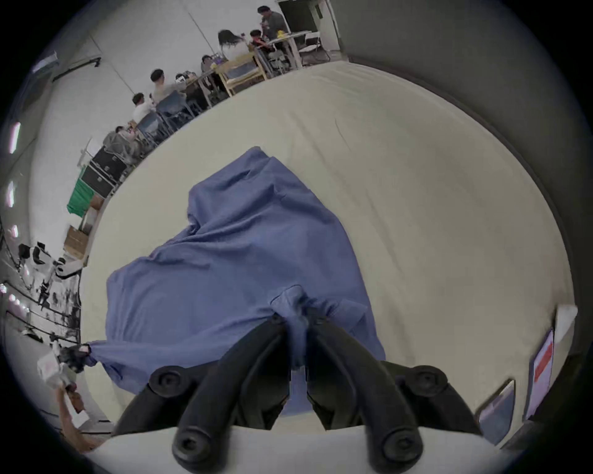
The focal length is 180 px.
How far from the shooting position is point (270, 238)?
0.173m

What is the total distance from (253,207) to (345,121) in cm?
27.6

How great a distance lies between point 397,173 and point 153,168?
0.927 metres

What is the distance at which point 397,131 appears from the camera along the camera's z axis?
0.834 feet

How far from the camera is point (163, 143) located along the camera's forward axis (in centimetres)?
78.2

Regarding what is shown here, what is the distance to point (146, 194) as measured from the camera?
1.562 ft

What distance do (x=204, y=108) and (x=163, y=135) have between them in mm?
1337

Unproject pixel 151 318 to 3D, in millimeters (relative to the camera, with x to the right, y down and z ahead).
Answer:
(-211, 118, 181)

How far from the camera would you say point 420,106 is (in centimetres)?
27.4

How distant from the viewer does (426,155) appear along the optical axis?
0.216 m

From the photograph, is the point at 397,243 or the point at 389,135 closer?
the point at 397,243

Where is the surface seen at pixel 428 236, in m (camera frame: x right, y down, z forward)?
(0.159, -0.002, 0.173)

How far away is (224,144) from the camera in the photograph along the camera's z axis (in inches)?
16.07

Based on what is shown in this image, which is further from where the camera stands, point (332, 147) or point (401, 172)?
point (332, 147)

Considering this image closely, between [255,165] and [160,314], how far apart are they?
0.822 ft

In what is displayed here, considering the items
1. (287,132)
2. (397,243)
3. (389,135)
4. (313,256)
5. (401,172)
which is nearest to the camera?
(313,256)

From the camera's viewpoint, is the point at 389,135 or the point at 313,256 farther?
the point at 389,135

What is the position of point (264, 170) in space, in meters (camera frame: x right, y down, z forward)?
(-0.042, -0.087, 0.218)

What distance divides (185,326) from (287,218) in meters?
0.177

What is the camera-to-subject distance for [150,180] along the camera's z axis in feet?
1.720

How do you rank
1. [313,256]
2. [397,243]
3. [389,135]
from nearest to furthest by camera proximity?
[313,256], [397,243], [389,135]

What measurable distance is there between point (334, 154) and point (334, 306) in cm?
23.6

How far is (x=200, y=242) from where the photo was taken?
199 mm
